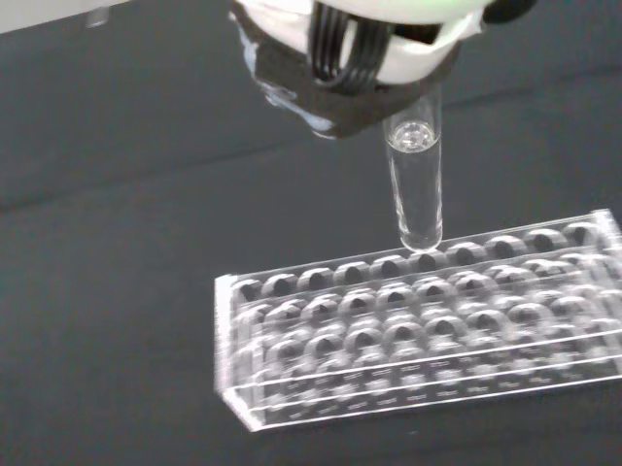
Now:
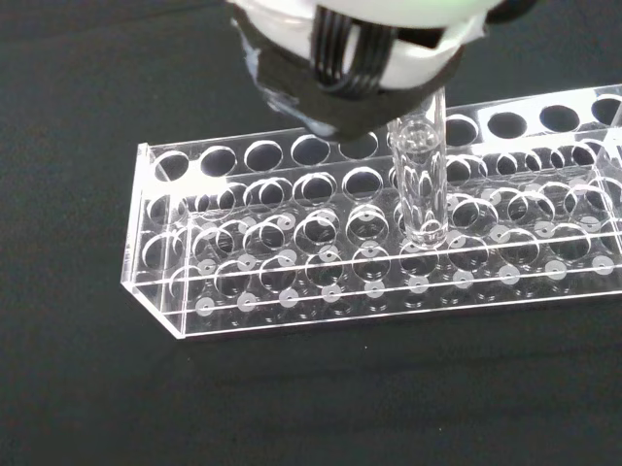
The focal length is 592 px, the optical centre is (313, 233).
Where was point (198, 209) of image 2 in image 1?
[266, 322]
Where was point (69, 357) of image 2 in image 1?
[166, 451]
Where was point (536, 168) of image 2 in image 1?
[539, 275]
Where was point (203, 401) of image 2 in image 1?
out of view
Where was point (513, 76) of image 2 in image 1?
[515, 197]
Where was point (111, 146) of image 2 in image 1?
[190, 270]
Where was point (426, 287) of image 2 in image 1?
[455, 381]
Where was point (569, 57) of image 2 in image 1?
[560, 179]
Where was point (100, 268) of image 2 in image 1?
[187, 374]
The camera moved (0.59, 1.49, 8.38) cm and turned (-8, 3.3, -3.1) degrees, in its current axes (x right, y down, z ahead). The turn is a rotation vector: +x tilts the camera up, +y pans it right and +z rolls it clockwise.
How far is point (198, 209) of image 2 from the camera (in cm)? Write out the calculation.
In image 1: (266, 322)
Lens distortion: small
Without the rotation = (266, 322) rotated by (8, -3.3, 3.1) degrees = (230, 235)
Parallax in x = 230 - 198 = 32 px
Pixels from centre = 230 - 313 = -83 px
Depth = (focal length * move right - pixels from centre * move ahead) / parallax = (592 * 0.59 - (-83) * 8.38) / 32 = (349.28 - (-695.54)) / 32 = 1044.82 / 32 = 32.7 cm
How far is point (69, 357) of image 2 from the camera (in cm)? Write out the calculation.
In image 1: (166, 451)
Lens distortion: small
Without the rotation = (166, 451) rotated by (8, -3.3, 3.1) degrees = (127, 355)
Parallax in x = 127 - 69 = 58 px
Pixels from centre = 127 - 313 = -186 px
Depth = (focal length * move right - pixels from centre * move ahead) / parallax = (592 * 0.59 - (-186) * 8.38) / 58 = (349.28 - (-1558.68)) / 58 = 1907.96 / 58 = 32.9 cm
